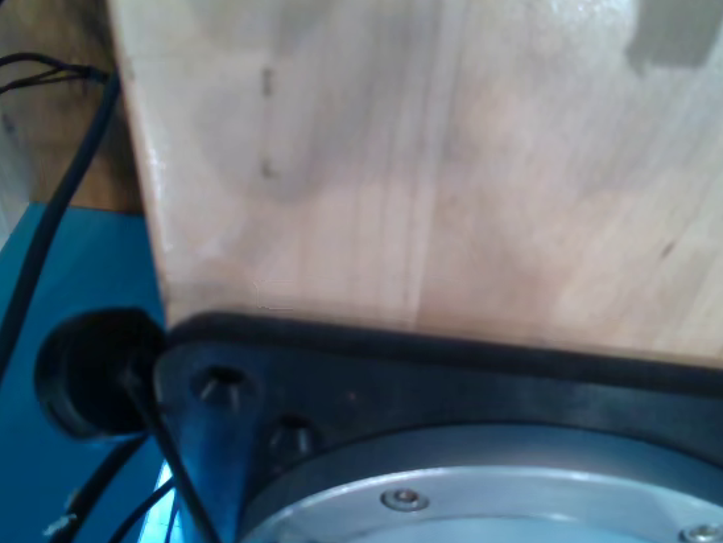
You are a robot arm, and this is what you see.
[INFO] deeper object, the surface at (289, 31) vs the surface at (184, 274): The surface at (184, 274).
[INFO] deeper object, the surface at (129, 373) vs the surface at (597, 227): The surface at (129, 373).
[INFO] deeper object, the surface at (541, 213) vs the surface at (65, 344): The surface at (65, 344).
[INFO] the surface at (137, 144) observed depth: 11.4 centimeters.
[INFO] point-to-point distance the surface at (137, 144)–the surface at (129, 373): 5.2 centimeters.
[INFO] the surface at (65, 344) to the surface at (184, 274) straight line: 3.2 centimeters.
